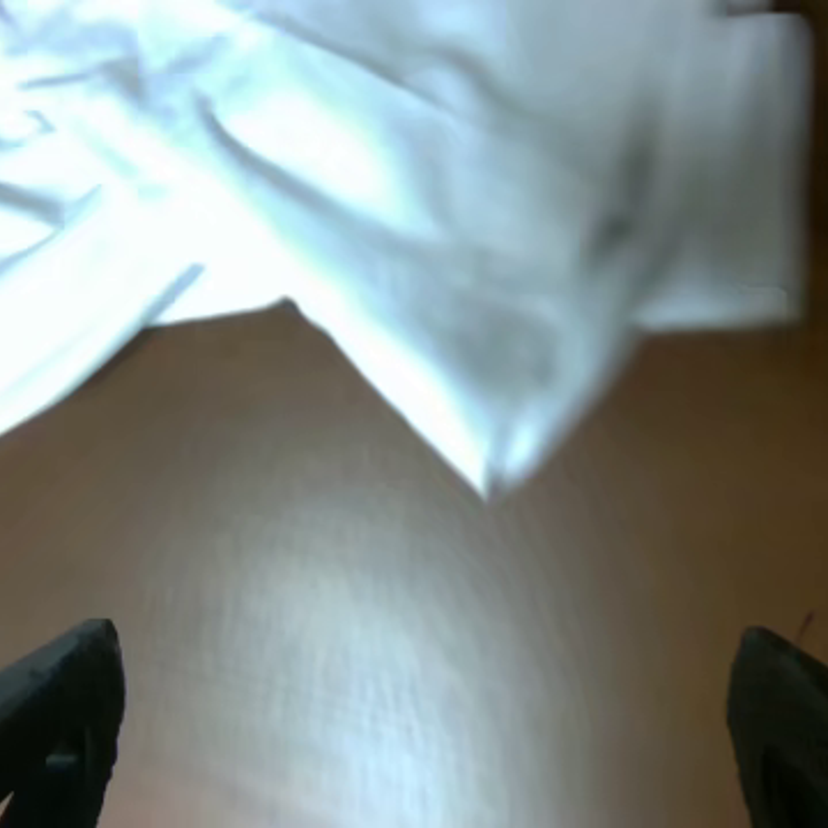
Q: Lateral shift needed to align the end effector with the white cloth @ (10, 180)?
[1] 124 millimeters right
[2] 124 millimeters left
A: 2
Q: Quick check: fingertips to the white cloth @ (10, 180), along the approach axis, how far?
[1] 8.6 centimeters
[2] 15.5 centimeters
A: 2
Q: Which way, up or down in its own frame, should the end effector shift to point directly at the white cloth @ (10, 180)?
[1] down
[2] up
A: 2
